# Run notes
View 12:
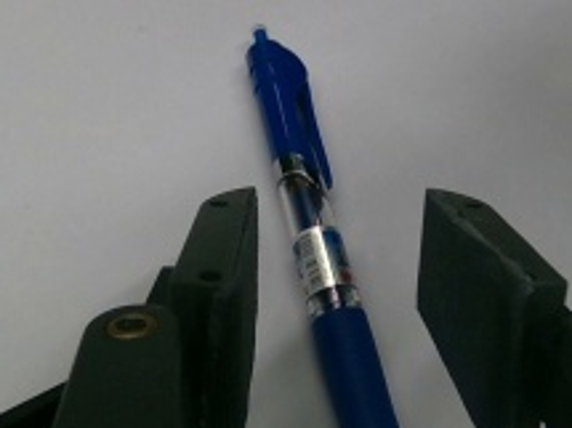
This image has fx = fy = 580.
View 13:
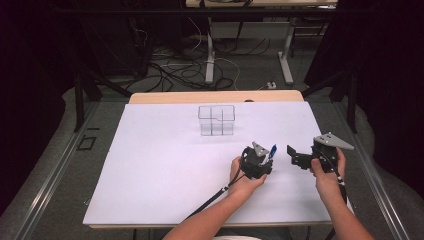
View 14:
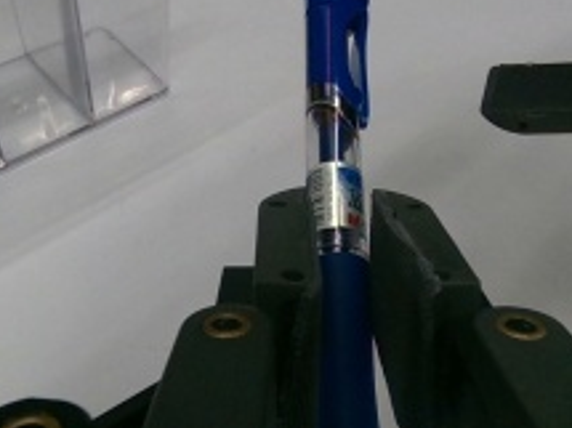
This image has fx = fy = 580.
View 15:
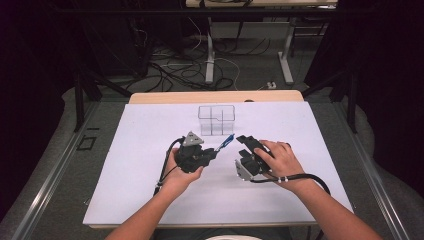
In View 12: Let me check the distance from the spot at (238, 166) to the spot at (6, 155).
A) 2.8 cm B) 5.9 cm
B)
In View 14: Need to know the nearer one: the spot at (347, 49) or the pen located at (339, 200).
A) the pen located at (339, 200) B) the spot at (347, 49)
A)
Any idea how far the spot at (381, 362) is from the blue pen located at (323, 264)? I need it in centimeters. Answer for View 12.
2.5 cm
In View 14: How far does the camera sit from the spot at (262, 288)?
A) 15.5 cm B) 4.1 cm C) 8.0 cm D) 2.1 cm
C)
